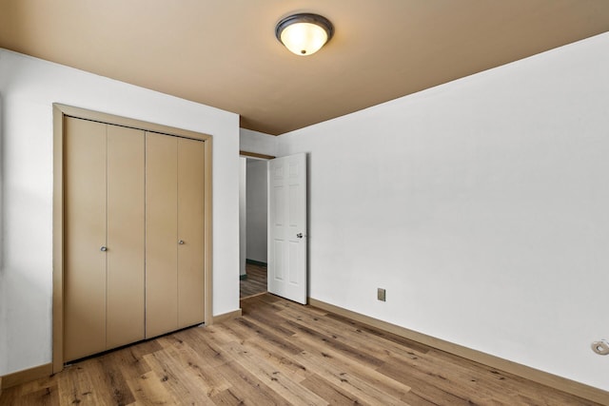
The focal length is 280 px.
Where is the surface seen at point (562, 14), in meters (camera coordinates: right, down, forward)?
(1.56, -1.13, 1.70)

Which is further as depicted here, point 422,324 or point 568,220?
point 422,324

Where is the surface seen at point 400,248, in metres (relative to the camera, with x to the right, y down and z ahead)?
(1.00, 0.48, 2.97)

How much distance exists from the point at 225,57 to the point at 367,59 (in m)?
1.09

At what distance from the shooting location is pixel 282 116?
349cm

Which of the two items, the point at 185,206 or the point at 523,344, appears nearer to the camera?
the point at 523,344

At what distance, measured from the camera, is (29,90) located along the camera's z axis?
86.0 inches

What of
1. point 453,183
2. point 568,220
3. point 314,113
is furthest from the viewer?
point 314,113

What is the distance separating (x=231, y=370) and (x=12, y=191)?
215cm

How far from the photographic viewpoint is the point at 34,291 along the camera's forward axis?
2176 millimetres

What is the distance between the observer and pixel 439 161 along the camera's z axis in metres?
2.69

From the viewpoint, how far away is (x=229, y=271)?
3.36 meters

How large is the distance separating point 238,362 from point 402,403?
51.9 inches

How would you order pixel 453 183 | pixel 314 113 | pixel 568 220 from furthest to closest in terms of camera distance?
1. pixel 314 113
2. pixel 453 183
3. pixel 568 220

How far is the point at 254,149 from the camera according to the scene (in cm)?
416

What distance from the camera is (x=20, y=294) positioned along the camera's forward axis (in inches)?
83.7

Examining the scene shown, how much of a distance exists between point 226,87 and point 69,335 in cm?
252

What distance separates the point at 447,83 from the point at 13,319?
159 inches

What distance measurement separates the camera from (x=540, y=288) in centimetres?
214

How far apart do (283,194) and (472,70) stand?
105 inches

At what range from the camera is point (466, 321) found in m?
2.50

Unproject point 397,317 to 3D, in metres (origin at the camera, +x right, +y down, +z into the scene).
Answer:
(0.98, 1.20, 2.97)
